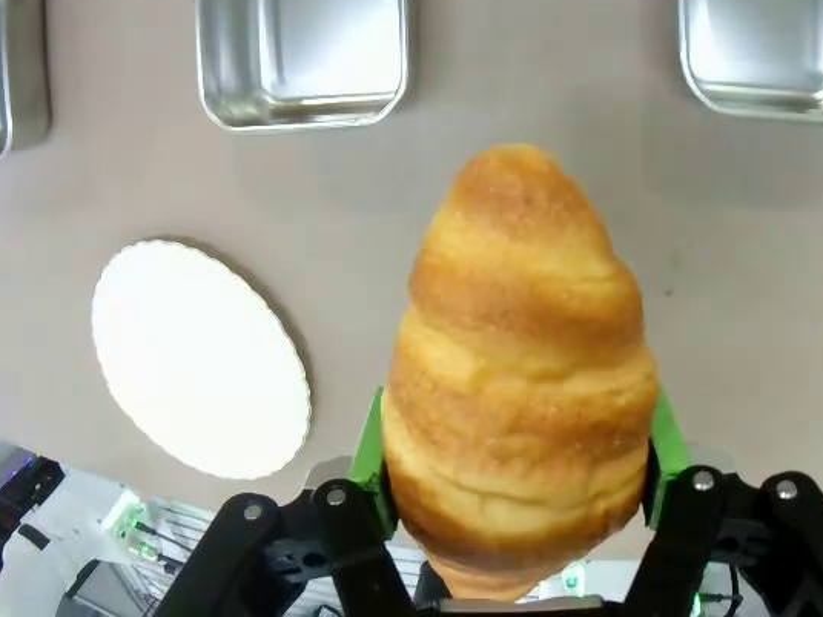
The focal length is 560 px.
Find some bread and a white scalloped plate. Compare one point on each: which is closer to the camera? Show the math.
Bread: at (522, 390), depth ≈ 9.6 cm
White scalloped plate: at (201, 364), depth ≈ 40.5 cm
Compare the depths: 9.6 < 40.5
Closer to the camera: bread
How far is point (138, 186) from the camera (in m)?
0.368
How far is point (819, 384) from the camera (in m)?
0.357
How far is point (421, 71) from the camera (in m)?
0.320
